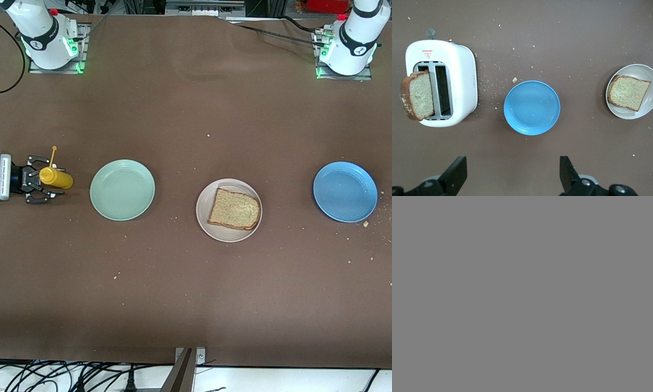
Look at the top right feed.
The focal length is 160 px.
left-right and up-down from the gripper's centerline to the white toaster near [441, 81]: Left 206 mm, up 87 mm.
sensor-to-white toaster near [441, 81] distance: 410 mm.
